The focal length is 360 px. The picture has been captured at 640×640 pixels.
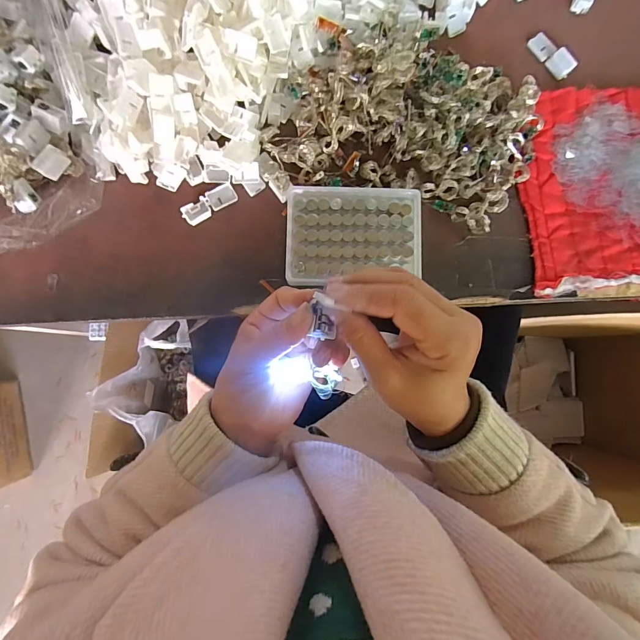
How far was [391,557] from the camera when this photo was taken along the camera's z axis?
0.592 ft

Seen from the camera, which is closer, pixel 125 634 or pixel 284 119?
pixel 125 634

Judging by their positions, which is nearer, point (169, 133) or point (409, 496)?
point (409, 496)

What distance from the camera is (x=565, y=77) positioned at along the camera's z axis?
401 mm

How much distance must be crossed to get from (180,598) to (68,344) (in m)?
1.035

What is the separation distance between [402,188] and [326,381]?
0.215 metres

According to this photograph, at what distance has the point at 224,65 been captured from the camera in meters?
0.323

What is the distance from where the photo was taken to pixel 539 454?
0.273 m

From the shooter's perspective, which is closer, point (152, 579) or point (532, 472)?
point (152, 579)

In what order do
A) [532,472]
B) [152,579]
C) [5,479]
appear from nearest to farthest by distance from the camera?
1. [152,579]
2. [532,472]
3. [5,479]

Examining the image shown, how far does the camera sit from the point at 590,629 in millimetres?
165

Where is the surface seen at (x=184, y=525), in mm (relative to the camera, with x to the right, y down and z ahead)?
(-85, 130, 230)

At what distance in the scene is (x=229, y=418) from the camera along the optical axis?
0.271m

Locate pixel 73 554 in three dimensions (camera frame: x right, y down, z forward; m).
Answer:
(-0.194, 0.184, 0.286)

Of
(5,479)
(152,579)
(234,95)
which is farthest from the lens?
(5,479)

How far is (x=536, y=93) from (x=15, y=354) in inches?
51.51

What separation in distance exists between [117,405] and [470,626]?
800 mm

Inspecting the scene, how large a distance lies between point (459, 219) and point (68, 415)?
1131 mm

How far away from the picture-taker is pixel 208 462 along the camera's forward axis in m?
0.272

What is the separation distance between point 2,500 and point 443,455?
128.5 centimetres

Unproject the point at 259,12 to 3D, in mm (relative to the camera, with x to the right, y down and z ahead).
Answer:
(-52, -267, 317)

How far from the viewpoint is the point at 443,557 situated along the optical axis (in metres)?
0.190

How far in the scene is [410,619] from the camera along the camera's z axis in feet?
0.517
